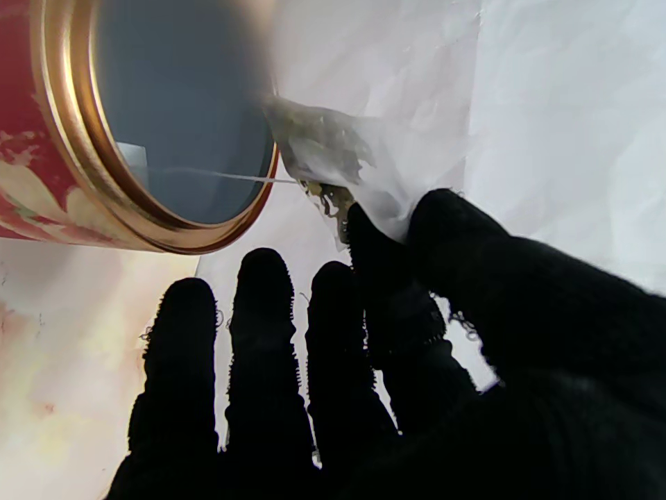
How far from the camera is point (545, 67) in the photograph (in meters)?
0.326

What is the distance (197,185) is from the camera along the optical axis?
117 millimetres

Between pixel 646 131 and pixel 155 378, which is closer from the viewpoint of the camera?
pixel 155 378

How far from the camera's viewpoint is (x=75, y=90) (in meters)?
0.082

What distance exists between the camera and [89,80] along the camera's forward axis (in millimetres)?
83

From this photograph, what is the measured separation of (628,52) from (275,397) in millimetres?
389

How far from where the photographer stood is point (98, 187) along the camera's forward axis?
9.1cm

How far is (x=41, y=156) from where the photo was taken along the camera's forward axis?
87mm

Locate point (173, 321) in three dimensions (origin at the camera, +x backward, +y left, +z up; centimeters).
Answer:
(-11.4, 4.8, -2.1)

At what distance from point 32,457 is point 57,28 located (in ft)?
0.917

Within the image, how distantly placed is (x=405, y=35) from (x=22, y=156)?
404 millimetres

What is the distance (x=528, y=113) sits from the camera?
12.44 inches

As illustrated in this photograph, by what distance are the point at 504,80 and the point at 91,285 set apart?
0.380 meters

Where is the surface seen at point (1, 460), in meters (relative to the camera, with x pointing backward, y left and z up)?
(-0.227, 0.199, -0.126)

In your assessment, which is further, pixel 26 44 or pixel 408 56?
pixel 408 56

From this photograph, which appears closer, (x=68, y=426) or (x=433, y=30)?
(x=68, y=426)

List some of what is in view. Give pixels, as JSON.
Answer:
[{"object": "tea bag", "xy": [335, 156]}]

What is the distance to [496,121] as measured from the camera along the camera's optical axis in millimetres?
325
